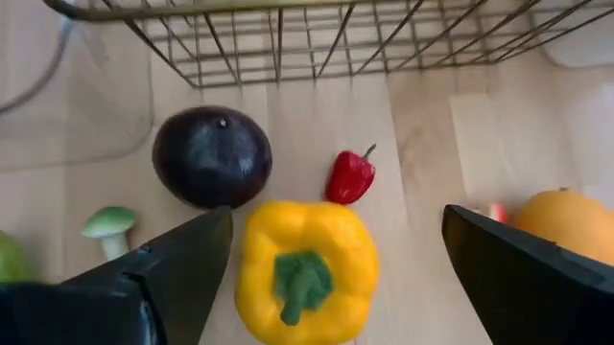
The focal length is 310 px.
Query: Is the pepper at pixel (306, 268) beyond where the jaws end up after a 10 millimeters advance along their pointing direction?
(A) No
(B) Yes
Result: B
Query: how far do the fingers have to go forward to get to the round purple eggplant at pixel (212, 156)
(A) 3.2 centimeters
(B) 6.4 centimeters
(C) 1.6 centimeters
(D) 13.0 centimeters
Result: B
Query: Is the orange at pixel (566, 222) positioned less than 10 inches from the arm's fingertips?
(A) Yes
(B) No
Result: A
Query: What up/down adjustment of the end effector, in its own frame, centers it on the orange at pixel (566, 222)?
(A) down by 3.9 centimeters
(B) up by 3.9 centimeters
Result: A
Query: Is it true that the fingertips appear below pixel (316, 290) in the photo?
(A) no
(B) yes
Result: A
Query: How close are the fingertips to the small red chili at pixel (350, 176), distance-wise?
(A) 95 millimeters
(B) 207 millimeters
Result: A
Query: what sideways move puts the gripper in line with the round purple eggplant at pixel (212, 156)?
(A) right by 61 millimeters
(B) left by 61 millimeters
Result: B
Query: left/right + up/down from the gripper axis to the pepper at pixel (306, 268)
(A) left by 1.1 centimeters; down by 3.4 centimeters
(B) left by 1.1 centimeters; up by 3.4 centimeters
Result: A
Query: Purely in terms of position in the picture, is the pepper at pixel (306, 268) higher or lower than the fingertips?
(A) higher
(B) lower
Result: B
